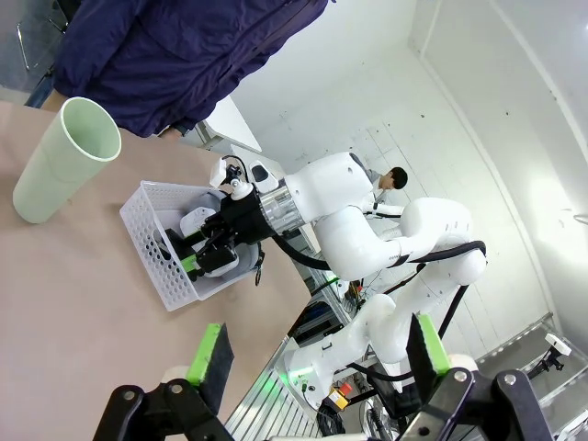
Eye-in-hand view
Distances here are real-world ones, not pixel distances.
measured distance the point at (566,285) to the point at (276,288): 2.74 meters
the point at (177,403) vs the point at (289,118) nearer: The point at (177,403)
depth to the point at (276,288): 0.93 meters
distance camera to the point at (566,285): 2.23 meters
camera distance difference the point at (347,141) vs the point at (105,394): 2.66 meters
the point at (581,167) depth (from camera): 1.51 meters
